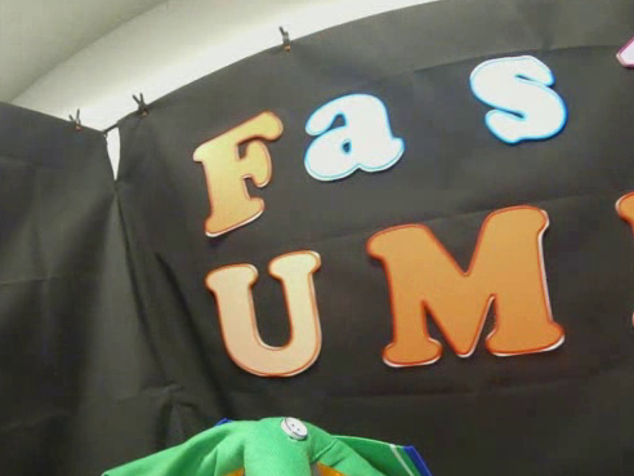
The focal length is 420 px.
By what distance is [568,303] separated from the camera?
2.403 feet

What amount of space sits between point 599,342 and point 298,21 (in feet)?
4.457

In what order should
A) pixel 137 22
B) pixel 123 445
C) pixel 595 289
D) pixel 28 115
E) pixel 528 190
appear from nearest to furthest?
pixel 595 289
pixel 528 190
pixel 123 445
pixel 28 115
pixel 137 22

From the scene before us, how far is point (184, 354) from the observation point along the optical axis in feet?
3.710

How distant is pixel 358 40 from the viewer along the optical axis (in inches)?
43.50

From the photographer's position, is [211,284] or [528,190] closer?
[528,190]

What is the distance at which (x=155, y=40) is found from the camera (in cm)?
211.4

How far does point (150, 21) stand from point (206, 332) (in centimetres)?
233.7

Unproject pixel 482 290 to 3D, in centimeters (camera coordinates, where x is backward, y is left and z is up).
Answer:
(-81.4, -34.1, -11.4)

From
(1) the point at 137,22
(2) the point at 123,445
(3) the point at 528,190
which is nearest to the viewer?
(3) the point at 528,190

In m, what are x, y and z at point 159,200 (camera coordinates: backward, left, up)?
(-1.298, 0.504, 0.151)

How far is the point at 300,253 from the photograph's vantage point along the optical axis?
40.16 inches

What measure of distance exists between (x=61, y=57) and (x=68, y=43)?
0.575ft

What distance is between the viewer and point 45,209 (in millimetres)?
1046

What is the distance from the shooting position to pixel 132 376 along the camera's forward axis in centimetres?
106.1

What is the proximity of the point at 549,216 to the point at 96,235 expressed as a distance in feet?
4.011

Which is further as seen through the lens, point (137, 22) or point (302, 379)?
point (137, 22)

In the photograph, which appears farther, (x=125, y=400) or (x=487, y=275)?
(x=125, y=400)

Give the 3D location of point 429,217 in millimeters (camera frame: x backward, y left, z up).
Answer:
(-900, -245, 56)

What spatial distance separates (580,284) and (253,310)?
776 mm

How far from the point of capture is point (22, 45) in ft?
6.806

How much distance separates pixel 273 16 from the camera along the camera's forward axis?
177.2cm

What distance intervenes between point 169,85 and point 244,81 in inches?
16.00
